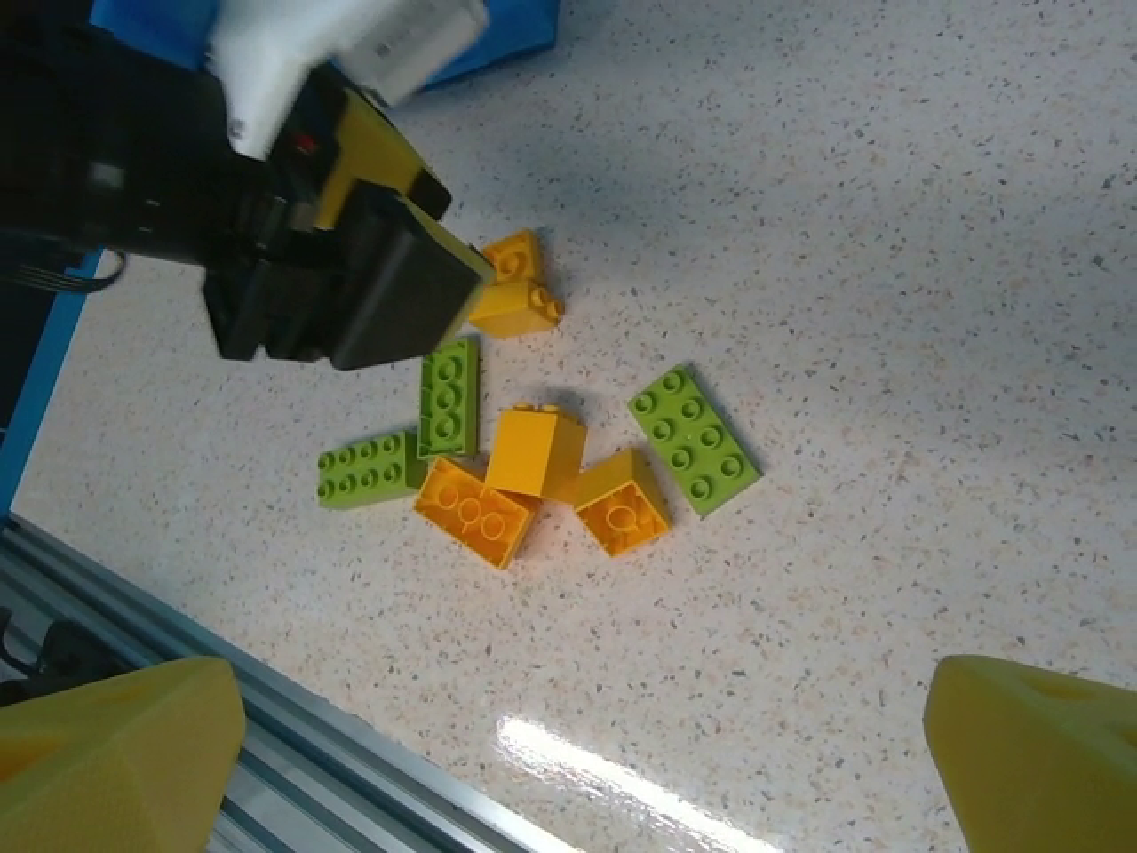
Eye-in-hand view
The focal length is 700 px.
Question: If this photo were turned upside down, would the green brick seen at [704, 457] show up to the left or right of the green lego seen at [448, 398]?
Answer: Left.

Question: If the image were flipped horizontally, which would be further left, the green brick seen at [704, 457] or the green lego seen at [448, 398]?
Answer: The green brick.

